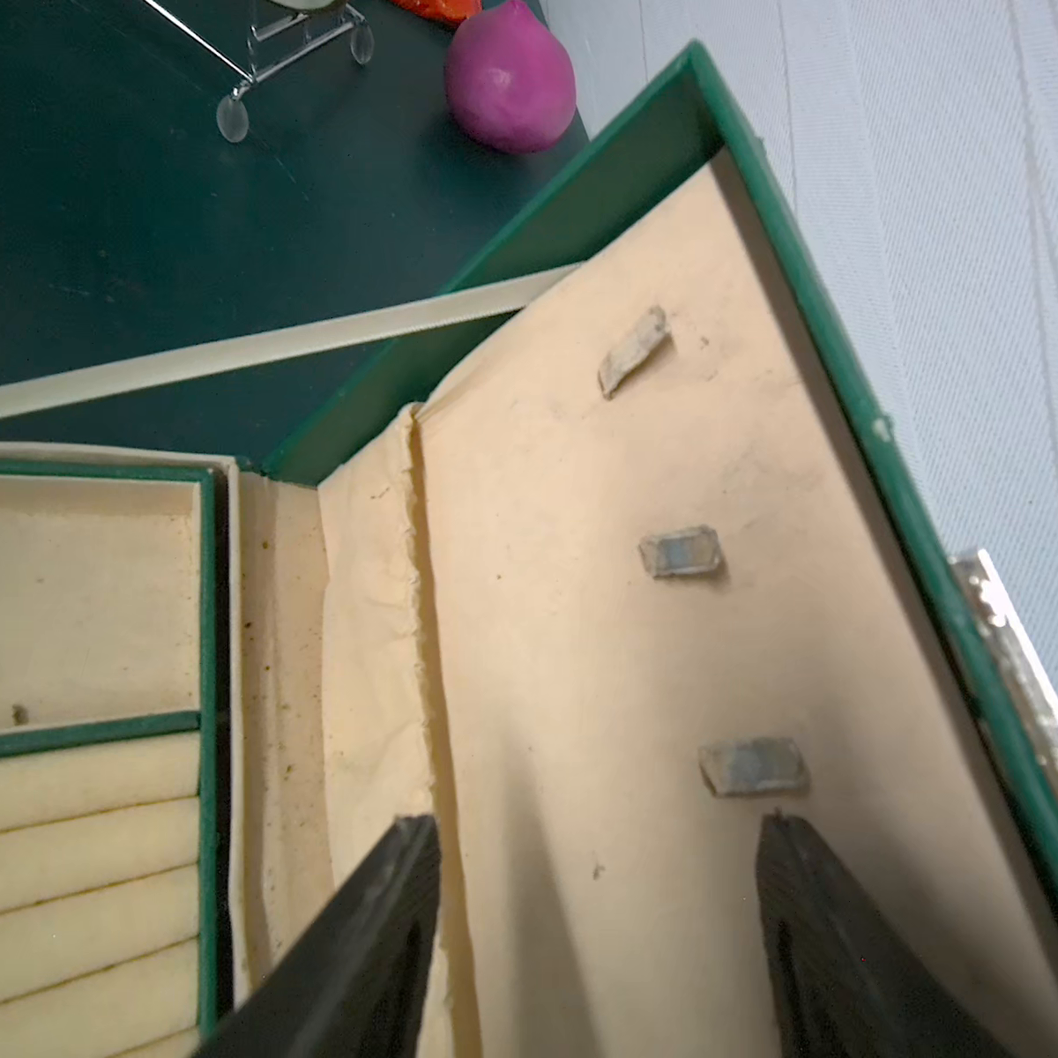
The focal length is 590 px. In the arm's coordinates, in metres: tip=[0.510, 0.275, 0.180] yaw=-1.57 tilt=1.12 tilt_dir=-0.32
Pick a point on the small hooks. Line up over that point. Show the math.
Small hooks: at (681, 555)
Going straight down, the gripper lands at: (442, 872)
Error right in the picture ≈ 0.011 m
Error up in the picture ≈ 0.049 m
Picture right, in the arm's axes = (cos(yaw), sin(yaw)) = (cos(-1.57), sin(-1.57)) = (0.001, -1.000)
Picture up, in the arm's axes = (-sin(yaw), cos(yaw)) = (1.000, 0.001)
Move = error right · picture right + error up · picture up = 0.011 · (0.001, -1.000) + 0.049 · (1.000, 0.001) = (0.049, -0.011) m
Target = tip + move = (0.510, 0.275) + (0.049, -0.011) = (0.559, 0.264) m
Length of the move = √(0.049² + (-0.011)²) = 0.050 m
Lined up before the move (within 0.02 m)? 0.050 ≥ 0.02, so no
